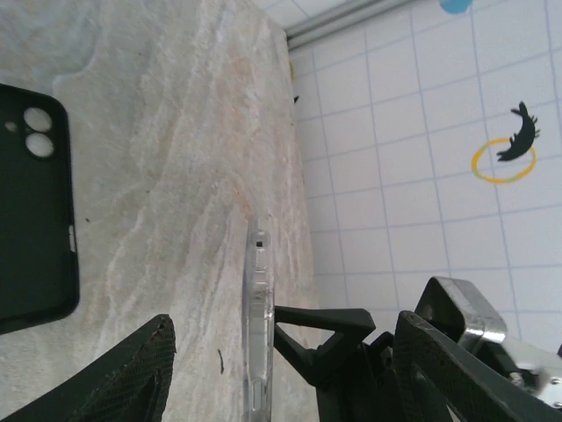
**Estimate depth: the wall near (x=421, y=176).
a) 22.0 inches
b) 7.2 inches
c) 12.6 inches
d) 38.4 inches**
a) 22.0 inches

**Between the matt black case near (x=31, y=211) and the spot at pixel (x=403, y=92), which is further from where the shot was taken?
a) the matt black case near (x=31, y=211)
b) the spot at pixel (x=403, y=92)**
b) the spot at pixel (x=403, y=92)

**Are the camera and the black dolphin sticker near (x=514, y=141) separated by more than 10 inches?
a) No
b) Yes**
b) Yes

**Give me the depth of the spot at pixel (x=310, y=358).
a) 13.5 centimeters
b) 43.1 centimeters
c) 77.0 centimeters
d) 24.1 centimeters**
d) 24.1 centimeters

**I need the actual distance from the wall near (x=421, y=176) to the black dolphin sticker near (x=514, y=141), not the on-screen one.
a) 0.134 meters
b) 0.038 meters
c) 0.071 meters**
a) 0.134 meters

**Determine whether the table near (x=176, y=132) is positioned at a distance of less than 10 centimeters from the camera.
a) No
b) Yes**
a) No

